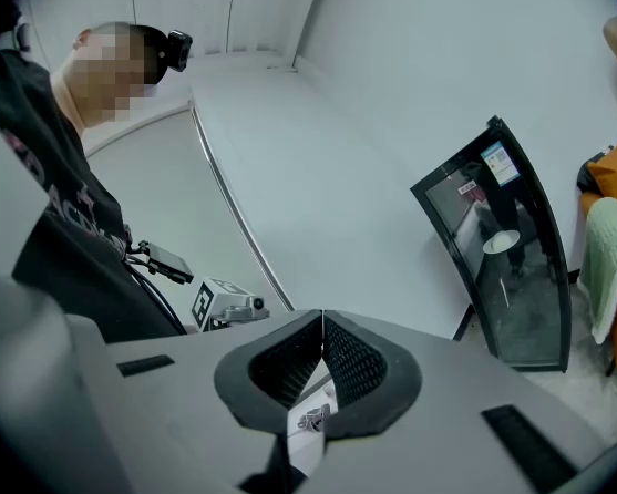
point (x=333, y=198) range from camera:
32.5 inches
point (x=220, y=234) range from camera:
29.9 inches
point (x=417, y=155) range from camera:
33.2 inches
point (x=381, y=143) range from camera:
39.0 inches
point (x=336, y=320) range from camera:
3.7 inches
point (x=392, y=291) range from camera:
30.2 inches
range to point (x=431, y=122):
26.3 inches
